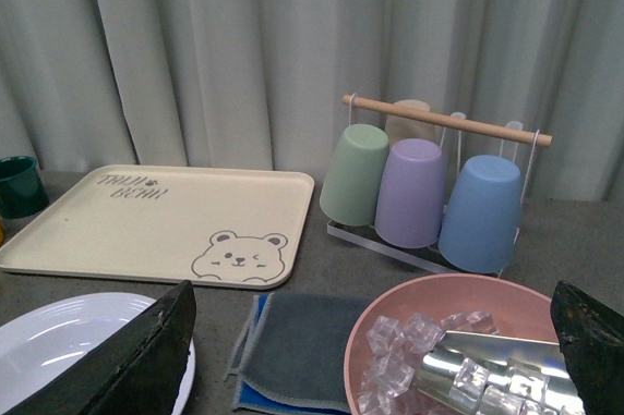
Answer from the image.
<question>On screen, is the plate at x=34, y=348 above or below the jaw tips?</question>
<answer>Below.</answer>
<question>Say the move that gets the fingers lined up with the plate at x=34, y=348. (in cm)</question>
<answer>Left: 28.9 cm; down: 26.2 cm.</answer>
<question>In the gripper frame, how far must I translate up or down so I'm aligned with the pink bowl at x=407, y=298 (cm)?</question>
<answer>Down: 19.4 cm.</answer>
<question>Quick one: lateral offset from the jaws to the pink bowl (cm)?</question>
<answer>Right: 5.9 cm.</answer>
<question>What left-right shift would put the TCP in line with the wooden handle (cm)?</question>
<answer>Right: 19.3 cm.</answer>
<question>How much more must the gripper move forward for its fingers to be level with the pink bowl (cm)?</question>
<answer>Approximately 20.2 cm.</answer>
